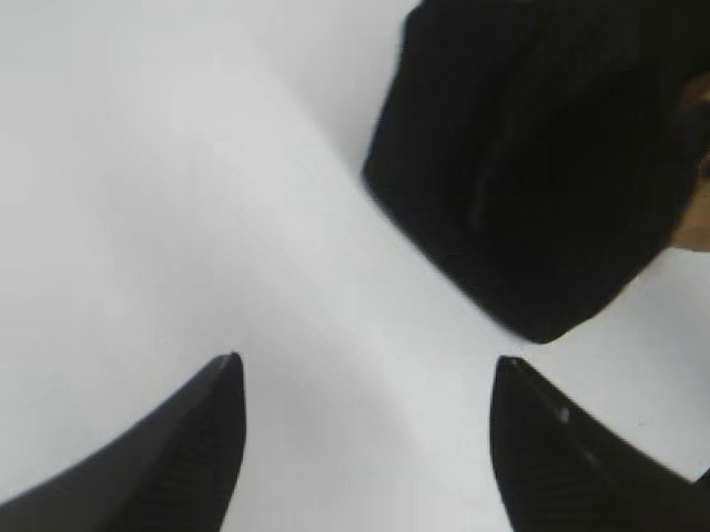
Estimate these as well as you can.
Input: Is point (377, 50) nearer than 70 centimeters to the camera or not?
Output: yes
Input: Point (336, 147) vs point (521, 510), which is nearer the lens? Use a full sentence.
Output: Looking at point (336, 147) and point (521, 510), the camera sits closer to point (521, 510).
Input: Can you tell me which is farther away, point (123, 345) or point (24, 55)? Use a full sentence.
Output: Between point (123, 345) and point (24, 55), the greater distance from the camera belongs to point (24, 55).
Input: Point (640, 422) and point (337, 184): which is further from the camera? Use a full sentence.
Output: Of point (640, 422) and point (337, 184), the one sitting further away is point (337, 184).
